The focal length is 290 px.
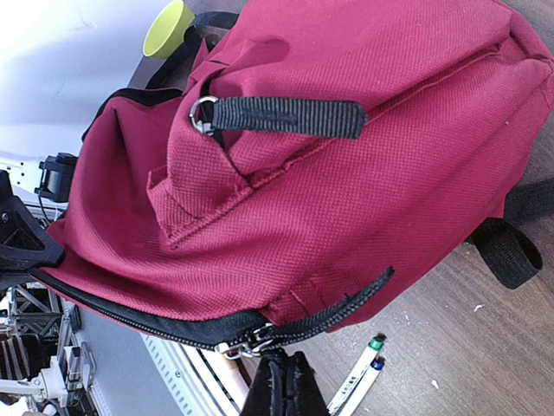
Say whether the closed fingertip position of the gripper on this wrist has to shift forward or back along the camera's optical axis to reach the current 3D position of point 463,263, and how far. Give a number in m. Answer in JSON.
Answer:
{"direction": "forward", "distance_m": 0.089}

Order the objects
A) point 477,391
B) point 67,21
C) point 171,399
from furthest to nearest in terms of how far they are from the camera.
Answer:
point 67,21 → point 171,399 → point 477,391

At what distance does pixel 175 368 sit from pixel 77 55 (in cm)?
65.8

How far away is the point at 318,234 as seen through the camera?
0.277 feet

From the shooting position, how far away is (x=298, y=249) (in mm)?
84

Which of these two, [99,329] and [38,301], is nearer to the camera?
[99,329]

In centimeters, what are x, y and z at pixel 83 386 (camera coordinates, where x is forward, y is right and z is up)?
(63.8, -60.5, -54.9)

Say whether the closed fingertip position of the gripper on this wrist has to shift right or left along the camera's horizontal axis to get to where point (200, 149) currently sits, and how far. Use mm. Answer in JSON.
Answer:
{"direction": "left", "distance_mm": 25}

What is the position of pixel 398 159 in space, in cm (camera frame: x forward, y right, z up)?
(8.5, 3.6, 1.5)

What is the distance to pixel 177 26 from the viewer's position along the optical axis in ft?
1.23

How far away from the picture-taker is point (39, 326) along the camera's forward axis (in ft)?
7.75

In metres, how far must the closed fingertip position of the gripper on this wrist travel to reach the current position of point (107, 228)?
0.09

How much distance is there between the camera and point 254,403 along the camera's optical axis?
0.06 m

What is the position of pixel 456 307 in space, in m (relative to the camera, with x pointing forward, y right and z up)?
(0.180, 0.128, -0.074)

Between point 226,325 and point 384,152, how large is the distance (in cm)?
7.3

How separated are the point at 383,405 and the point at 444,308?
3.84 inches

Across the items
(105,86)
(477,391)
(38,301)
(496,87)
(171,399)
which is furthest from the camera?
(38,301)

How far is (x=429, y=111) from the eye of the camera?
83 mm

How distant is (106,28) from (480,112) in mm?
707

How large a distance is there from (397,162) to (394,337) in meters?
0.17

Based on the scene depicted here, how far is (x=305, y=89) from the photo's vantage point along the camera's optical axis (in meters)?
0.08

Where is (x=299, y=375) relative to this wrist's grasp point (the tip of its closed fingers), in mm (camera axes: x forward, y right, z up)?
(-18, 4, 7)

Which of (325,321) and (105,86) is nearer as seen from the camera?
(325,321)

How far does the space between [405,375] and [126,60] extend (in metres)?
0.76

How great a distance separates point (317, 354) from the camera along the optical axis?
23.9 centimetres

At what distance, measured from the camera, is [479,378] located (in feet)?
0.52

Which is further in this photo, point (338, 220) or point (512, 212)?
point (512, 212)
